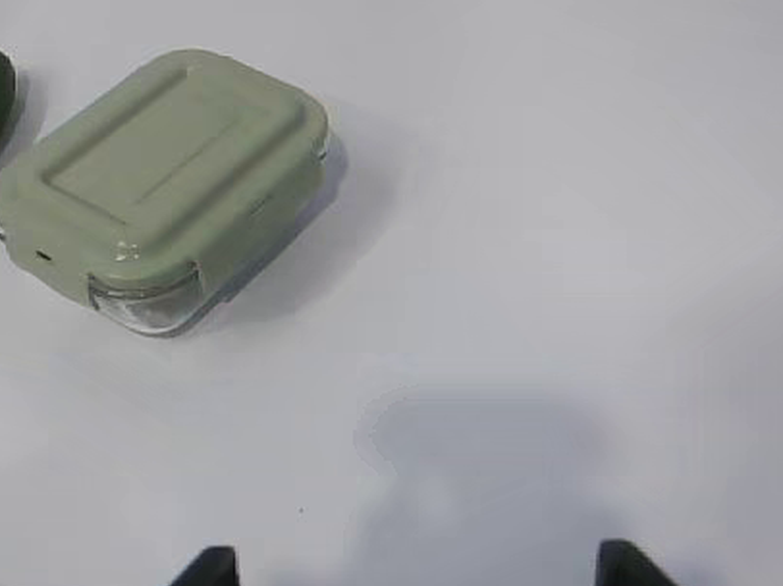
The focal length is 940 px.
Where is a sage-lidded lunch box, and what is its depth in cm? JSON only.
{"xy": [159, 195], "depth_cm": 38.3}
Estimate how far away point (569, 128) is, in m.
0.51
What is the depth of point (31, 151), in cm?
39.7
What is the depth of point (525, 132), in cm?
50.8
